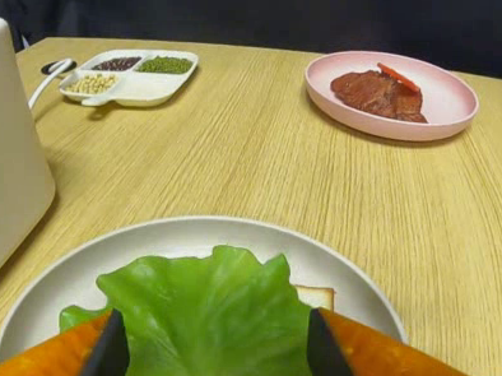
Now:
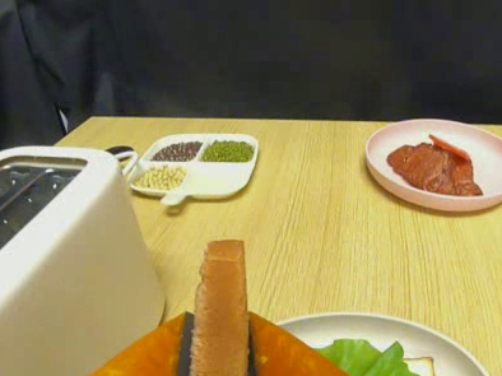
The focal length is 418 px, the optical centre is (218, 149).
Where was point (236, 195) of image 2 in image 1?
[162, 104]
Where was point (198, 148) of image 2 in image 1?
[136, 61]
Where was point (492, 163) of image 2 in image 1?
[444, 98]
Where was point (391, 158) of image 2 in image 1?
[334, 83]
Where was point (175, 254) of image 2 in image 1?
[84, 154]
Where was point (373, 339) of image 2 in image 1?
[259, 251]
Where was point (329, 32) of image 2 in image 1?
out of view
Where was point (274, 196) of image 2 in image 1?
[202, 109]
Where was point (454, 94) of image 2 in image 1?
[419, 45]
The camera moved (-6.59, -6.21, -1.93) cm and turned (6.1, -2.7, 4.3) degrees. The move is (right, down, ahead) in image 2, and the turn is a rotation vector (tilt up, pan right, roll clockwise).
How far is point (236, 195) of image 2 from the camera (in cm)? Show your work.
In image 1: (162, 104)
Lens distortion: too large to triangulate
Estimated depth ~ 50.9 cm
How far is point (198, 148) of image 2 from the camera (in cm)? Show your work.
In image 1: (136, 61)
Lens distortion: too large to triangulate
Estimated depth ~ 59.4 cm
